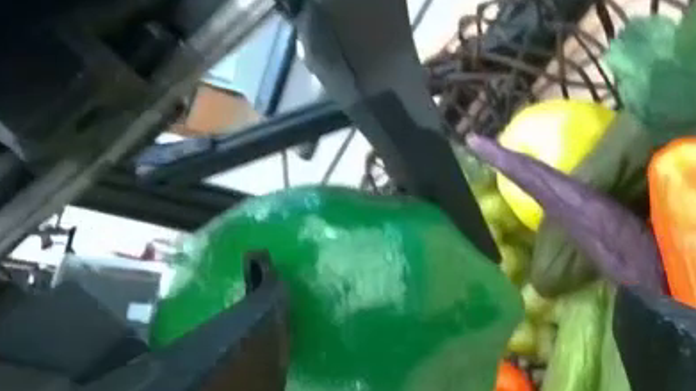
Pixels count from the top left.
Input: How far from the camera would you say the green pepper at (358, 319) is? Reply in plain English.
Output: The green pepper at (358, 319) appears at a camera distance of 11.0 centimeters.
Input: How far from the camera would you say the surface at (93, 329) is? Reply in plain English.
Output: The surface at (93, 329) appears at a camera distance of 12.0 centimeters.
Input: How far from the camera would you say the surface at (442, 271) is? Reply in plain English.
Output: The surface at (442, 271) appears at a camera distance of 11.6 centimeters.
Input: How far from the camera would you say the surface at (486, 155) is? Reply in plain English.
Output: The surface at (486, 155) appears at a camera distance of 25.5 centimeters.
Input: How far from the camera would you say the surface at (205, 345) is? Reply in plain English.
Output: The surface at (205, 345) appears at a camera distance of 7.8 centimeters.
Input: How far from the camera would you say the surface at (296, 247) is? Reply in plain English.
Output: The surface at (296, 247) appears at a camera distance of 11.6 centimeters.
